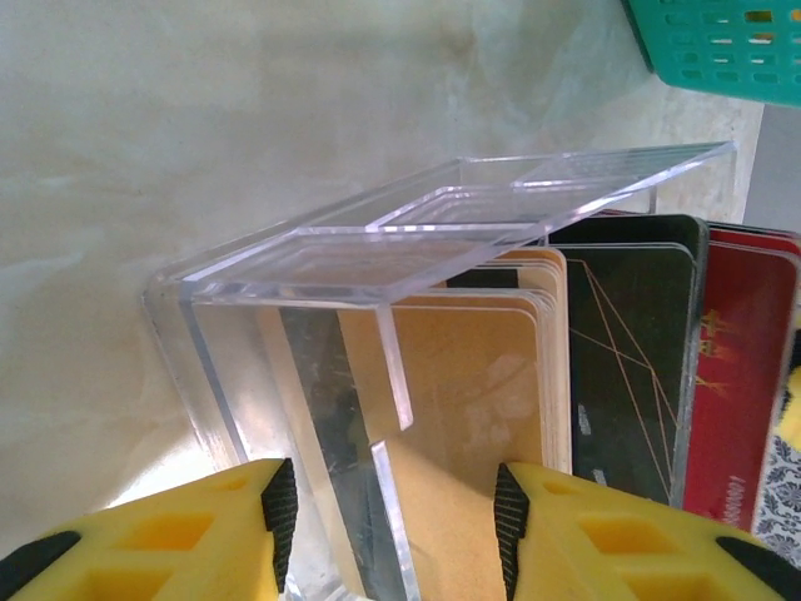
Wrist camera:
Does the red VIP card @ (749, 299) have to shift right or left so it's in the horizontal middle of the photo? left
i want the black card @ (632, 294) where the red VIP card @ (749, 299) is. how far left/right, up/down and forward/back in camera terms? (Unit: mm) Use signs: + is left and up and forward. [-31, -1, 9]
